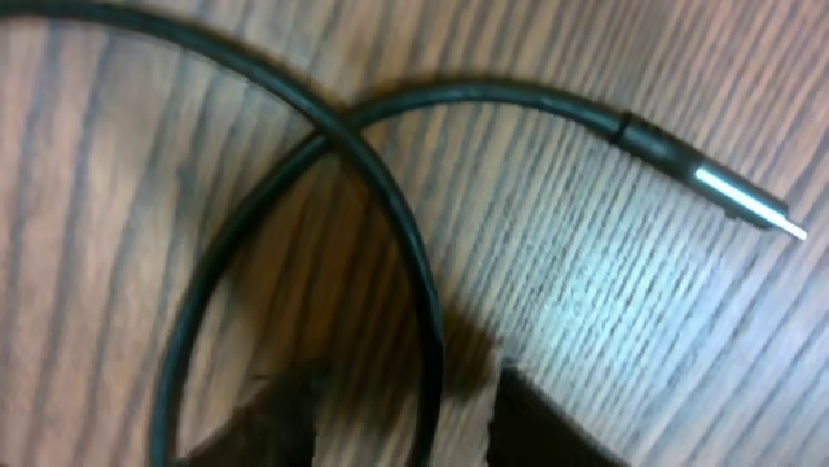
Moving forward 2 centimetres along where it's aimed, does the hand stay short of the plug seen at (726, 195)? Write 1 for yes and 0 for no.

0

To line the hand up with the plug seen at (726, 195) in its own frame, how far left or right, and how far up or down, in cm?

6.4 right and 4.3 up

